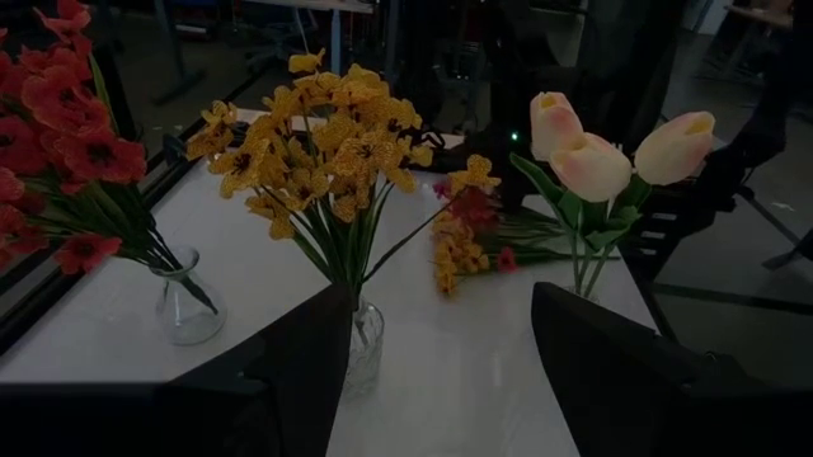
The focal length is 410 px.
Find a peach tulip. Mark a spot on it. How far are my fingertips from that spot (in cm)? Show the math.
Where the fingertips would meet: at (447, 303), depth ≈ 11.0 cm
Peach tulip: at (673, 151), depth ≈ 22.2 cm
Forward = object depth − fingertip depth = 22.2 − 11.0 = 11.2 cm
Right of the fingertips ≈ 13.4 cm
Down from the fingertips ≈ -6.3 cm
Total distance = √(forward² + right² + down²) = √(11.2² + 13.4² + (-6.3)²) = 18.6 cm
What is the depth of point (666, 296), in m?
1.843
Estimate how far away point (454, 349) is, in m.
0.473
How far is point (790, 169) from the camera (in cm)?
312.7
